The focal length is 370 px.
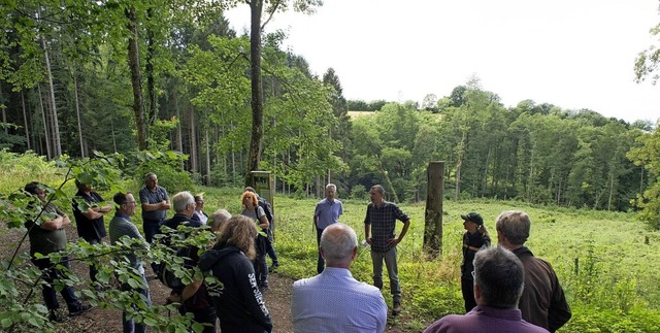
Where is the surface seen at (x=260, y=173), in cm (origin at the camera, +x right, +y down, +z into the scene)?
(-161, 17, 861)

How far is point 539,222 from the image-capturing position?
29703 mm

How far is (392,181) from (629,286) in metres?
53.9

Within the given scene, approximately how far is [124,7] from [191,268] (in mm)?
3205

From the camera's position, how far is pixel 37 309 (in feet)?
6.02

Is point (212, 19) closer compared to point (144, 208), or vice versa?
point (144, 208)

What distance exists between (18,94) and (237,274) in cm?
4097

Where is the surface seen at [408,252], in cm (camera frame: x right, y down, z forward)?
(199, 215, 937)

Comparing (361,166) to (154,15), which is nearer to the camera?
(154,15)

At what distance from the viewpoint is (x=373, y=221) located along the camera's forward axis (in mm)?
5672

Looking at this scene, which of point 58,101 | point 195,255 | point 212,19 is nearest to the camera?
point 195,255

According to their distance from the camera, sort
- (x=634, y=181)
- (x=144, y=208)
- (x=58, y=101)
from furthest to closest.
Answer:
(x=634, y=181)
(x=58, y=101)
(x=144, y=208)

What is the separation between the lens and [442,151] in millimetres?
55531

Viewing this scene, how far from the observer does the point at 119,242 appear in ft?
7.32

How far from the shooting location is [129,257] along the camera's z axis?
370cm

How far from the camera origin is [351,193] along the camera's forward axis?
181 feet

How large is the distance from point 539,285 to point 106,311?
17.0 feet

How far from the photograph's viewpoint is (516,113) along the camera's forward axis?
59.4 meters

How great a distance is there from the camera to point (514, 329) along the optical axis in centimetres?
171

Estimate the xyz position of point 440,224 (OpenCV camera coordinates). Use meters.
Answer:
(2.38, 1.24, 7.98)

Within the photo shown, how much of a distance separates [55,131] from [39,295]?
27.6 m

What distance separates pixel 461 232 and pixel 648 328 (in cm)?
480

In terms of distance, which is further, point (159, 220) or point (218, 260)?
point (159, 220)
